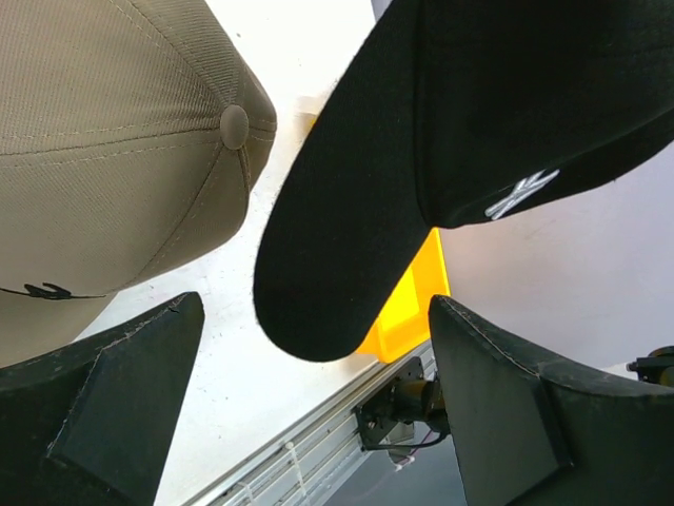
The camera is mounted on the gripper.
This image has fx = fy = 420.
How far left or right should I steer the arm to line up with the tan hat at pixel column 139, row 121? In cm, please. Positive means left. 5.8
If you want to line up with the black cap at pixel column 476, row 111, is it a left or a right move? right
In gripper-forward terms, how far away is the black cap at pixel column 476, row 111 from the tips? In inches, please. 1.3
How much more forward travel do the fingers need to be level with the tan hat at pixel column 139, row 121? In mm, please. 39
